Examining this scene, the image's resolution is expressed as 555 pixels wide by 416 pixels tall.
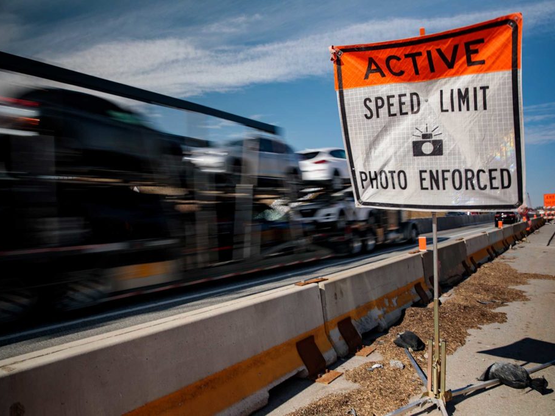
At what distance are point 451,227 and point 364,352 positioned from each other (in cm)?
3717

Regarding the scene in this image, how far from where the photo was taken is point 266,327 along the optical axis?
3885mm

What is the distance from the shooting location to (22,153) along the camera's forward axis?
628cm

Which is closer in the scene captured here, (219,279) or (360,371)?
(360,371)

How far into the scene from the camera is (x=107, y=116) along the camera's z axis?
7.51m

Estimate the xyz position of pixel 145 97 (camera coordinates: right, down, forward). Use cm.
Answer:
(-235, -197, 811)

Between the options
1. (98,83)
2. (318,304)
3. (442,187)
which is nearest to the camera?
(442,187)

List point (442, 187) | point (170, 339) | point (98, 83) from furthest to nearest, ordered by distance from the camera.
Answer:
point (98, 83) > point (442, 187) > point (170, 339)

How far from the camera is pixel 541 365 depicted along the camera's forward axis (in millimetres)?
4619

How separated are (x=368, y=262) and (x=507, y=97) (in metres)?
10.5

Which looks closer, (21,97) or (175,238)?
(21,97)

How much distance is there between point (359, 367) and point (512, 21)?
10.9 feet

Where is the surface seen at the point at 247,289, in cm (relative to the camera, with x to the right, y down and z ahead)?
(-62, 166, 924)

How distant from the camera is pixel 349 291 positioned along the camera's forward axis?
205 inches

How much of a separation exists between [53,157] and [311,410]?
203 inches

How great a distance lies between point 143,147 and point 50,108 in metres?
1.68

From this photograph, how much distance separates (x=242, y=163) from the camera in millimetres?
10188

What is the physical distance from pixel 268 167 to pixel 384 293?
5.75 meters

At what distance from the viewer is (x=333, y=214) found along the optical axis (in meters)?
14.5

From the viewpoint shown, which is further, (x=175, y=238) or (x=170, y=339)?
(x=175, y=238)

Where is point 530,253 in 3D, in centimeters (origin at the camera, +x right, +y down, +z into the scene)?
(873, 155, 1548)

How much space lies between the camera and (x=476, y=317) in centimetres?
654

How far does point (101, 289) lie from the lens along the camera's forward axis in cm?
721
